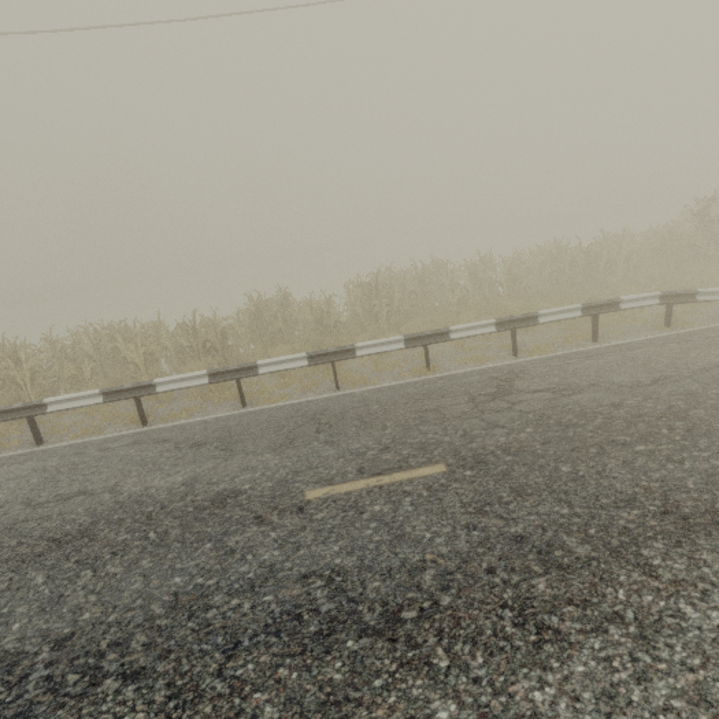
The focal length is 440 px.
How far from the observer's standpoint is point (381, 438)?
21.5ft

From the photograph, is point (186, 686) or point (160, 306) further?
point (160, 306)

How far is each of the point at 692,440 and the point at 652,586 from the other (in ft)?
8.34

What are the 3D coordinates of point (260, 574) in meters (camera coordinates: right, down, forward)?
(-0.94, 2.07, 4.36)

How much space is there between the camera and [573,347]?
32.1ft

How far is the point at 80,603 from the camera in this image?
14.6ft

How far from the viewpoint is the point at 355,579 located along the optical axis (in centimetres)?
408

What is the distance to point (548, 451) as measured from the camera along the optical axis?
17.9 ft

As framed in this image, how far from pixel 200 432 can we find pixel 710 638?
7389mm

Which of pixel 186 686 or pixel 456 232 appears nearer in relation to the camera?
pixel 186 686

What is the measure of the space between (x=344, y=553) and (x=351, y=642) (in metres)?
0.95

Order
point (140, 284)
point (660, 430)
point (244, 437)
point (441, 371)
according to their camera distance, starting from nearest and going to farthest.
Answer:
point (660, 430)
point (244, 437)
point (441, 371)
point (140, 284)

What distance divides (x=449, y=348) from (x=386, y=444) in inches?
215

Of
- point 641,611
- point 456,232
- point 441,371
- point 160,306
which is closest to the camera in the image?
point 641,611

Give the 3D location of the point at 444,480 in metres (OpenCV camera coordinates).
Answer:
(1.04, 1.45, 5.28)

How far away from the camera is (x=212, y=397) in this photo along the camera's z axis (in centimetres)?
1032

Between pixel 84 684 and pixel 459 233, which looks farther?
pixel 459 233

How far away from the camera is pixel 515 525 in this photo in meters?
4.36

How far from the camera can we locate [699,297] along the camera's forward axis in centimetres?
968
